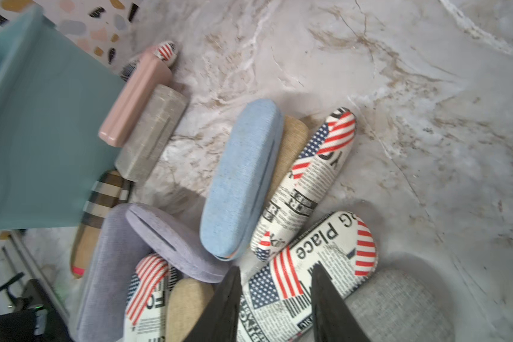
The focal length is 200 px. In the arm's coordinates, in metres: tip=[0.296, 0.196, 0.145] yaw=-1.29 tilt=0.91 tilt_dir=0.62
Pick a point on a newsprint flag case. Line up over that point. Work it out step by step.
Newsprint flag case: pixel (322, 247)
Where the gripper would land: (327, 260)
Gap right in the image ≈ 0.003 m
Gap up in the image ≈ 0.012 m
Image right, in the arm's axes = (cos(yaw), sin(yaw)) = (cos(-1.29), sin(-1.29)) = (0.277, -0.961)
Image up, in the arm's axes = (-sin(yaw), cos(yaw)) = (0.961, 0.277)
Move = gap right · image right + gap up · image up = 0.003 · (0.277, -0.961) + 0.012 · (0.961, 0.277) = (0.012, 0.000) m
New position = tip + move = (0.296, 0.196) + (0.012, 0.000) = (0.308, 0.196) m
Length of the move = √(0.012² + 0.000²) = 0.012 m
Already lined up (within 0.02 m)? 0.012 < 0.02, so yes
